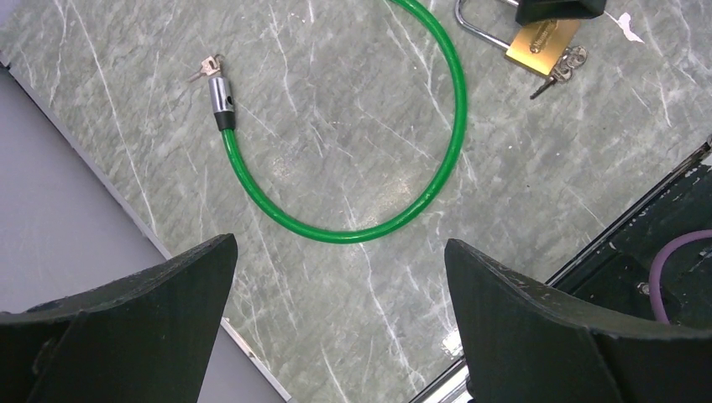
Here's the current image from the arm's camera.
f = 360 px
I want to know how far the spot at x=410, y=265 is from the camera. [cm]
I'd estimate 37.7 cm.

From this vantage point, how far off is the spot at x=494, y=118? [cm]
It's roughly 36.2 cm from the lens.

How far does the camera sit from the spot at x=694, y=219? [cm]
It's roughly 32.5 cm from the lens.

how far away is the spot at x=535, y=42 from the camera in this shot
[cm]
I'd estimate 34.1 cm.

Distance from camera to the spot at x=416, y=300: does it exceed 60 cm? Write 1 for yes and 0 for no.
0

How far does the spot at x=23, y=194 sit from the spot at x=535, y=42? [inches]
Just about 21.7 in.

